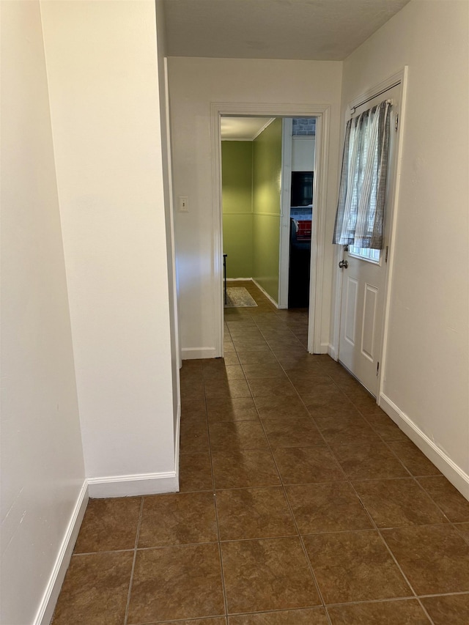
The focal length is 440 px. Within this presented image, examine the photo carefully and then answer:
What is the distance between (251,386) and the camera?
10.8 ft

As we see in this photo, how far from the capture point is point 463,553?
1701 millimetres

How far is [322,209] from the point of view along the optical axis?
12.0ft

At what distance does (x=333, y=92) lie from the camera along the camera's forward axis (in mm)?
3463

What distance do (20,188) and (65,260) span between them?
1.52ft

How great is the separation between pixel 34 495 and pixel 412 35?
9.17ft

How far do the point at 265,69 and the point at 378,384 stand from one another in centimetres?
250

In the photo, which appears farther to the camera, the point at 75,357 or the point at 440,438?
the point at 440,438

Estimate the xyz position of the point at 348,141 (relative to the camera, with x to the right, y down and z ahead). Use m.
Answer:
(0.83, -1.24, 3.20)

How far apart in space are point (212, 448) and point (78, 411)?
0.83 metres

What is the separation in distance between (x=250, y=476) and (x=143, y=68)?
1.87 m

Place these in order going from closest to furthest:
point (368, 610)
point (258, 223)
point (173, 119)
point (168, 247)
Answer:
point (368, 610), point (168, 247), point (173, 119), point (258, 223)

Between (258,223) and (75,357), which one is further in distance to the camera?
(258,223)

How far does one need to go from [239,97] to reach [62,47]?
80.3 inches

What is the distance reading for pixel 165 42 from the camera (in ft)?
9.06

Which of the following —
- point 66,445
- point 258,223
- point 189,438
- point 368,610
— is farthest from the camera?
point 258,223

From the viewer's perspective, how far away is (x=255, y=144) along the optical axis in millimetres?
7434

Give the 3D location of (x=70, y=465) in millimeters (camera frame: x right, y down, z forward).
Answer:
(-661, 618, 1777)

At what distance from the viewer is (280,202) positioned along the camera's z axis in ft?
18.0

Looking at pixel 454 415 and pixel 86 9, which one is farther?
pixel 454 415

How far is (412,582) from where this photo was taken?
158 centimetres

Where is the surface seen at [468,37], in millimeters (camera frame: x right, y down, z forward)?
(1013, -1192, 1905)

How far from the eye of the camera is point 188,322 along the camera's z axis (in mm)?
3797
